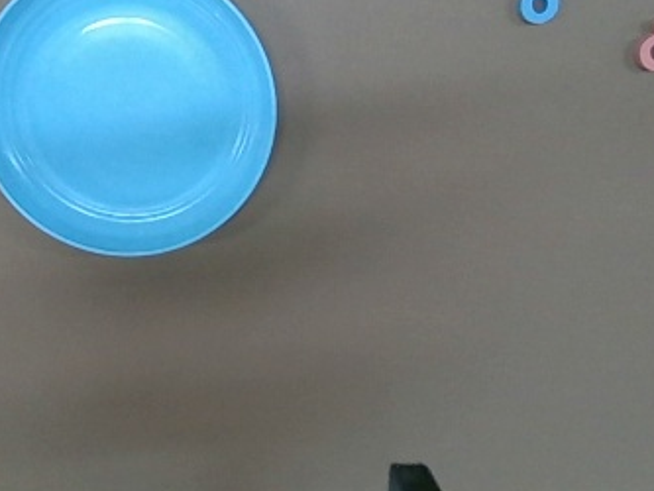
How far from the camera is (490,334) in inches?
23.38

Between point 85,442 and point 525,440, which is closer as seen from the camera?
point 85,442

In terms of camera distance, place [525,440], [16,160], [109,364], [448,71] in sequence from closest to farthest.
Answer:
[16,160]
[448,71]
[109,364]
[525,440]

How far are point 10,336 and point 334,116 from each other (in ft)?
0.93

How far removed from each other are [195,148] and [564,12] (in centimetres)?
26.2

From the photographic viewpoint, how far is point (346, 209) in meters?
0.55

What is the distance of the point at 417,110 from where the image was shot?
52.9cm

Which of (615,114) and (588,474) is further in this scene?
(588,474)

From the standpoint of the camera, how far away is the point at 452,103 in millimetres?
531

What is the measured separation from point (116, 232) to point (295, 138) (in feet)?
0.46

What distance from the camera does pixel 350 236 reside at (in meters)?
0.55

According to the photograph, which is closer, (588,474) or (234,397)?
(234,397)

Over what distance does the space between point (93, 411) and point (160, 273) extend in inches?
4.86

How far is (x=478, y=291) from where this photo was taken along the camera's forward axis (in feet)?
1.91

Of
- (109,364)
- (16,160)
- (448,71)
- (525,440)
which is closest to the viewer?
(16,160)

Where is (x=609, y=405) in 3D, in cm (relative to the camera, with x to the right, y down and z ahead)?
(21.3, 12.1, 62.9)

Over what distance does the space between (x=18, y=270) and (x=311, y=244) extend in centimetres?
21.1

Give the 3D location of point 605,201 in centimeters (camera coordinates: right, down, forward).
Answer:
(19.5, -3.3, 57.2)

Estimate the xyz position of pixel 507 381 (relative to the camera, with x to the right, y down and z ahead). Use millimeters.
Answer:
(134, 102, 609)

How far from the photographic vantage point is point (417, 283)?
0.57 meters

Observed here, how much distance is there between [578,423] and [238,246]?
30.1 cm

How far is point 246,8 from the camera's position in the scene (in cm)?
48.9

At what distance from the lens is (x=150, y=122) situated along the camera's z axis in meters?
0.50
